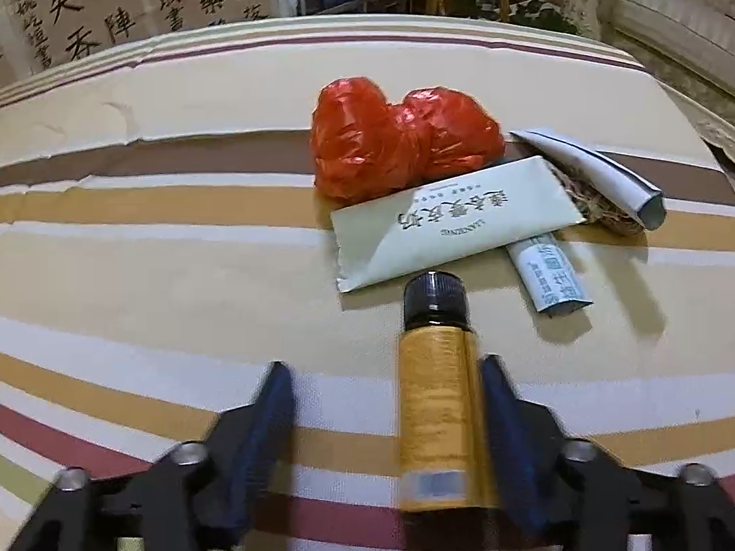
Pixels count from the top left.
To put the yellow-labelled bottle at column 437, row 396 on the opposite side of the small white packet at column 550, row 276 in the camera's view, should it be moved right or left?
Right

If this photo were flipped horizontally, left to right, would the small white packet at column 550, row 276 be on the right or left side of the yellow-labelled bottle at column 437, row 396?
Left

